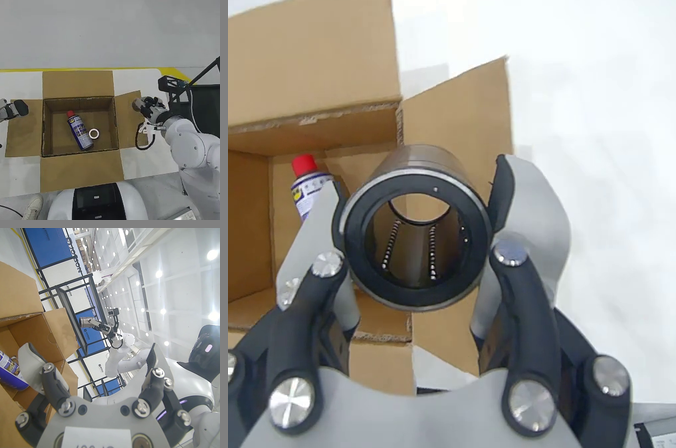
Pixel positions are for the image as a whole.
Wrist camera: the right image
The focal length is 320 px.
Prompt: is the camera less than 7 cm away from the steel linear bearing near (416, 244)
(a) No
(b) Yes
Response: a

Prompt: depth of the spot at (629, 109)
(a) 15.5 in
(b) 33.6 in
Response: a

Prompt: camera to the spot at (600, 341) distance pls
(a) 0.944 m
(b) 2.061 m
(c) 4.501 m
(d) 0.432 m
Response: d

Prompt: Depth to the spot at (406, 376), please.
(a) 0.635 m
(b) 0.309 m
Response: b

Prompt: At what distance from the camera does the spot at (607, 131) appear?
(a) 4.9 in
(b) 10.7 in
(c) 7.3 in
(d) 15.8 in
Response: d

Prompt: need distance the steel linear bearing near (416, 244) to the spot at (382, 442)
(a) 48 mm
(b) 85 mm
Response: b

